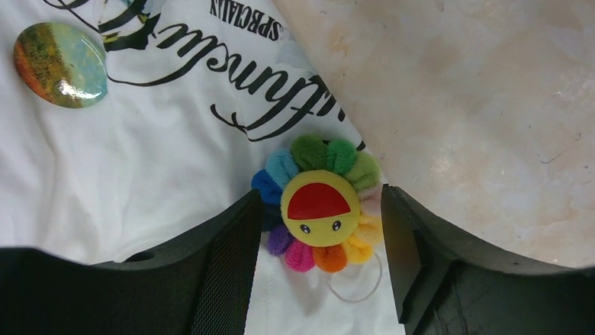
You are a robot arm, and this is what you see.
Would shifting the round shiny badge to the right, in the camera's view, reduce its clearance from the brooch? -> yes
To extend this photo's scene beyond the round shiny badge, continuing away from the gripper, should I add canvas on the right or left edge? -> left
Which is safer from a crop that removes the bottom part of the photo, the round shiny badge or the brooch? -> the round shiny badge
